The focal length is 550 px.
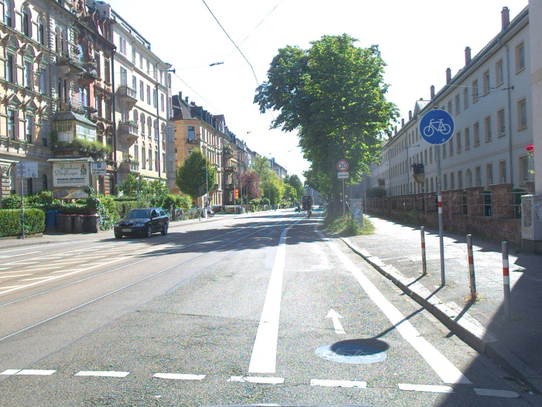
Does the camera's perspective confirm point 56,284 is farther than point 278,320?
Yes

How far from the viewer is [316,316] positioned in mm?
7585

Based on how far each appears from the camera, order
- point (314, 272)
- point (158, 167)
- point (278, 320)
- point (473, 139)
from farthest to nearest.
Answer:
point (158, 167) → point (473, 139) → point (314, 272) → point (278, 320)

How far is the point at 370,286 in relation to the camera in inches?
411

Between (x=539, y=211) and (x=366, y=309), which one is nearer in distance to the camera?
(x=366, y=309)

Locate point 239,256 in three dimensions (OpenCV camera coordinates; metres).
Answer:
(-0.93, 1.48, 16.11)

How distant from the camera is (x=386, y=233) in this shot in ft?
76.6

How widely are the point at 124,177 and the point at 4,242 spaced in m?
31.8

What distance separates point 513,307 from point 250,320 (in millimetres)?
3425

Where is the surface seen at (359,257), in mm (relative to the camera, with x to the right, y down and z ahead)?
(2542, 1468, 15686)

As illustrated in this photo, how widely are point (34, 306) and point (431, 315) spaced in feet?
20.5

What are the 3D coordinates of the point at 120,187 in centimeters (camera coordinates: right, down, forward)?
(-1360, -136, 4948)

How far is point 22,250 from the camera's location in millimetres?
21910

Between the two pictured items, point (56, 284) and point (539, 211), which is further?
point (539, 211)

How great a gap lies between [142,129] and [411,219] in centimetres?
4046

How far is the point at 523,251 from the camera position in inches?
514

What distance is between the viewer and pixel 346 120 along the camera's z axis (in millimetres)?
29246

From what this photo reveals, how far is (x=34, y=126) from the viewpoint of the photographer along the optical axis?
40164mm

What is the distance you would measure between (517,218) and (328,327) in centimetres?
994

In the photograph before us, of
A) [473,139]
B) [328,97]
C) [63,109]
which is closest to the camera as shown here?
[328,97]

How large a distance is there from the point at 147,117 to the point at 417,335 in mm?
62600

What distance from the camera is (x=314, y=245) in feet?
62.1

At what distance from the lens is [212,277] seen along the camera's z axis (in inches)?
456
